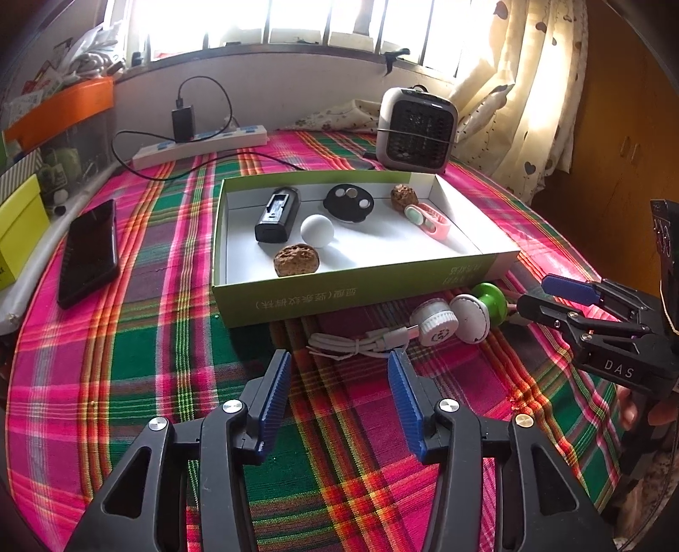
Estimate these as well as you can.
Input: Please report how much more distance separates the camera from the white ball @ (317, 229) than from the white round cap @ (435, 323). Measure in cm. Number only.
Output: 5.6
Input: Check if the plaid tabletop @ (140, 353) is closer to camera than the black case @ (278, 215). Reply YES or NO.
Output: YES.
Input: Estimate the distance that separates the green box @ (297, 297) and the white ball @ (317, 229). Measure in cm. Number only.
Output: 7.2
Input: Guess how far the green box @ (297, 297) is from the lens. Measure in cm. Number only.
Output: 14.4
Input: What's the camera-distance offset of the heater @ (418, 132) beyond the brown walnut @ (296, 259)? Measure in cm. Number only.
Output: 15.9
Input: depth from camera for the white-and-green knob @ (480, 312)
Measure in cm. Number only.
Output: 14.3
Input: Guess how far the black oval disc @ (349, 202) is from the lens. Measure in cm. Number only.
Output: 23.3
